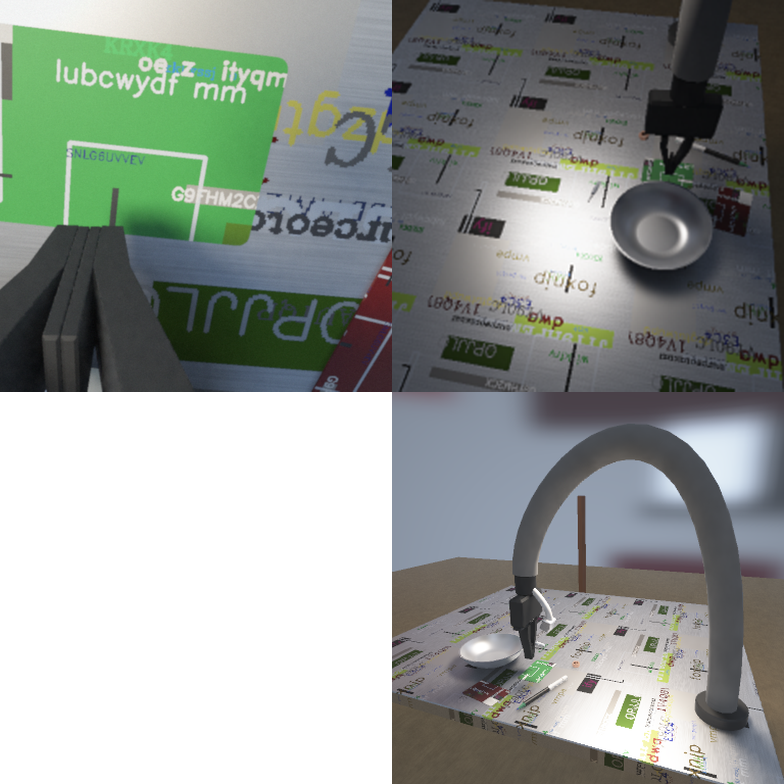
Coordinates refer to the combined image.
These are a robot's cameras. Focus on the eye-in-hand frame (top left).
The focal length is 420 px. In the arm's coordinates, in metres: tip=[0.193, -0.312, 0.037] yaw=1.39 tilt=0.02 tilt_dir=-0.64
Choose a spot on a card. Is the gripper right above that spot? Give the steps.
Card: at (109, 131)
Going straight down, the gripper lands at: (103, 208)
Error right in the image: about 0.001 m
Error up in the image: about 0.023 m
Image right, in the arm's axes = (cos(yaw), sin(yaw)) = (cos(1.39), sin(1.39)) = (0.180, 0.984)
Image up, in the arm's axes = (-sin(yaw), cos(yaw)) = (-0.984, 0.180)
Move = error right * image right + error up * image up = 0.001 * (0.180, 0.984) + 0.023 * (-0.984, 0.180) = (-0.022, 0.005) m
Target = tip + move = (0.193, -0.312) + (-0.022, 0.005) = (0.171, -0.307) m
Length of the move = sqrt((-0.022)^2 + 0.005^2) = 0.023 m
Lined up (within 0.02 m)? 0.023 >= 0.02, so no
